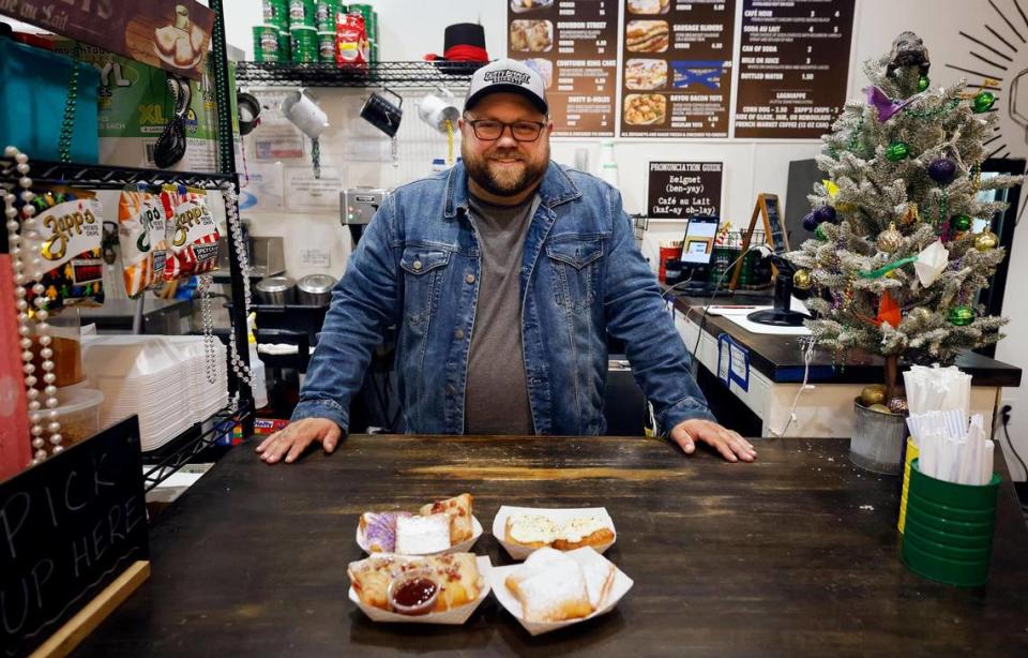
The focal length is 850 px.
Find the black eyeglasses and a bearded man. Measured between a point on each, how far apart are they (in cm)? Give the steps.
Black eyeglasses: pixel (499, 126), depth ≈ 156.0 cm
Bearded man: pixel (501, 296), depth ≈ 159.6 cm
Offset across the image ≈ 30.9 cm
Depth offset = 159.6 − 156.0 = 3.6 cm
Distance = √(offset across the image² + depth offset²) = √(30.9² + 3.6²) = 31.1 cm
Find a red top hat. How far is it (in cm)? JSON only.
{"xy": [463, 44], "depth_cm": 259.7}
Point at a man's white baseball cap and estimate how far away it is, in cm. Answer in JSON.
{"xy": [508, 84], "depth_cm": 151.4}
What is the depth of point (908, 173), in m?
1.403
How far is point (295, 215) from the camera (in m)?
2.966
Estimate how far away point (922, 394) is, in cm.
114.5
